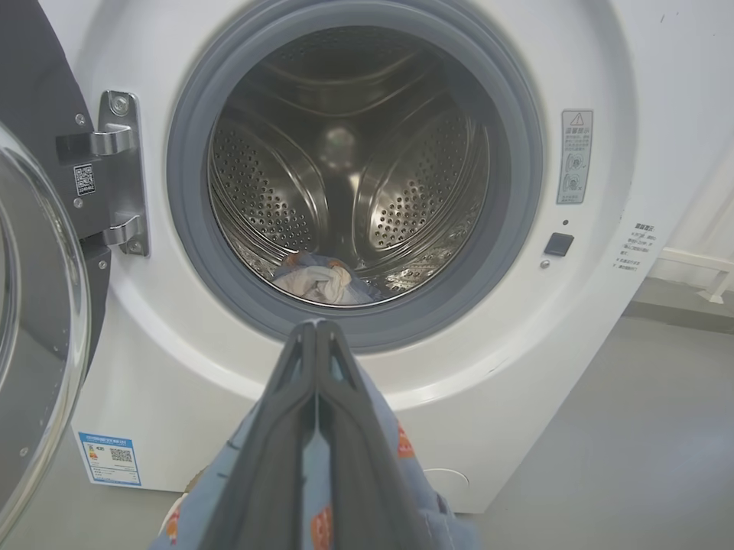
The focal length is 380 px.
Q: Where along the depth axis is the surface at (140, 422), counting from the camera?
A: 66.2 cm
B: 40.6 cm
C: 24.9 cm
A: B: 40.6 cm
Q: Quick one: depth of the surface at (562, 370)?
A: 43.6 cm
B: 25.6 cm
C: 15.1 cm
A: A: 43.6 cm
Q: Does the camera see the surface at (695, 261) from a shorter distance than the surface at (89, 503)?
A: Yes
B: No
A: B: No
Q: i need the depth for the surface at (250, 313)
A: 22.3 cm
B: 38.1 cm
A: B: 38.1 cm
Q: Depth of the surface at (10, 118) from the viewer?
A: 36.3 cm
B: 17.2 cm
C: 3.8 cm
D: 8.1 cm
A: B: 17.2 cm
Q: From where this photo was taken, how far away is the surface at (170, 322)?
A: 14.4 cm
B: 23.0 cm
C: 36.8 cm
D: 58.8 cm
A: C: 36.8 cm
